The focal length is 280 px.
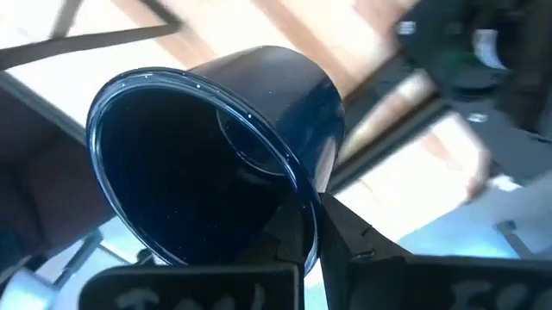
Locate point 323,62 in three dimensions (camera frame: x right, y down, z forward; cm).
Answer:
(4.2, -8.6, 25.5)

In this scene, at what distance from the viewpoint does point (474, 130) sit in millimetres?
248

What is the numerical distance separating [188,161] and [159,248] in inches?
2.06

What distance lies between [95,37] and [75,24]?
0.155m

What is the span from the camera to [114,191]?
12.5 cm

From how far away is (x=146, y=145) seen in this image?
140 mm

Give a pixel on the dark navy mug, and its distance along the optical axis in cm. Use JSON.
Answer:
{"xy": [216, 147], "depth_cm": 17.7}

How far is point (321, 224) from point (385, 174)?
24.0 cm

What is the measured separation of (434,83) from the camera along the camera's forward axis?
233 mm

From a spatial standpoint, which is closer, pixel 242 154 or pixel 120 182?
pixel 120 182

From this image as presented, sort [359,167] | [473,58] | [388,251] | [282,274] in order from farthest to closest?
[359,167], [473,58], [388,251], [282,274]

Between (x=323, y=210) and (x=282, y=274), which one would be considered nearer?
(x=282, y=274)

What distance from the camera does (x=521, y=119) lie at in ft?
0.446

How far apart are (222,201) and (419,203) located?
9.93 inches

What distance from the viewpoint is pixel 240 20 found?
0.246m

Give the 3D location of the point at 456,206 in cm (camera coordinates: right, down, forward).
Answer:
(20.7, 5.8, 31.8)

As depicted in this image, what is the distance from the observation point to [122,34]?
0.176 meters

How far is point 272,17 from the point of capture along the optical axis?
0.793 ft
